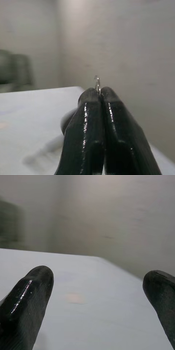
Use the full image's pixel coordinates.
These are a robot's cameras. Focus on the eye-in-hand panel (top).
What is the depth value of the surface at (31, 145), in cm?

about 37.9 centimeters

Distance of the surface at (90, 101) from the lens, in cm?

about 7.4 centimeters

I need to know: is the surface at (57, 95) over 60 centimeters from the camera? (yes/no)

yes

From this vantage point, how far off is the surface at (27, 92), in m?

about 0.875 meters

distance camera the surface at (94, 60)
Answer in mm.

about 915 millimeters

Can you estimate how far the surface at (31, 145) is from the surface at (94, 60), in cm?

about 65.2 centimeters

